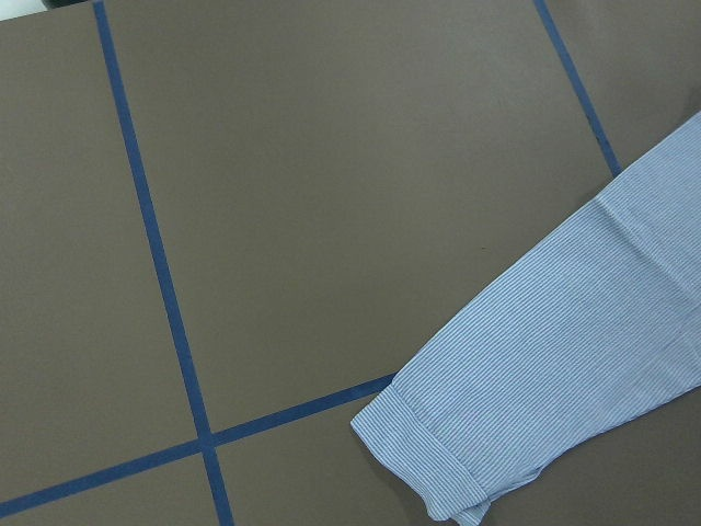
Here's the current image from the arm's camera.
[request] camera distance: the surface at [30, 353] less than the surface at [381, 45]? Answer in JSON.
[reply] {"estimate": true}
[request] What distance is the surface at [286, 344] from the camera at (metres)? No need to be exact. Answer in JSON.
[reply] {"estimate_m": 0.40}
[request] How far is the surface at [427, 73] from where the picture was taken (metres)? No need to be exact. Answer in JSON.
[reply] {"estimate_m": 0.46}
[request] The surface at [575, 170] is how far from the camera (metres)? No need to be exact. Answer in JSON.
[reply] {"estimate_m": 0.45}
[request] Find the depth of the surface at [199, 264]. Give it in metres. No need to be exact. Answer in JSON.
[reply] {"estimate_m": 0.41}
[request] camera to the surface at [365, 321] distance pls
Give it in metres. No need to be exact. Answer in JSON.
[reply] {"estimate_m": 0.41}
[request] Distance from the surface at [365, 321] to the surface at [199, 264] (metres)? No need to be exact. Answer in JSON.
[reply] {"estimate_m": 0.14}
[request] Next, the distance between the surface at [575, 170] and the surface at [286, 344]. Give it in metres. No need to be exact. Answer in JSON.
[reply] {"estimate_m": 0.30}
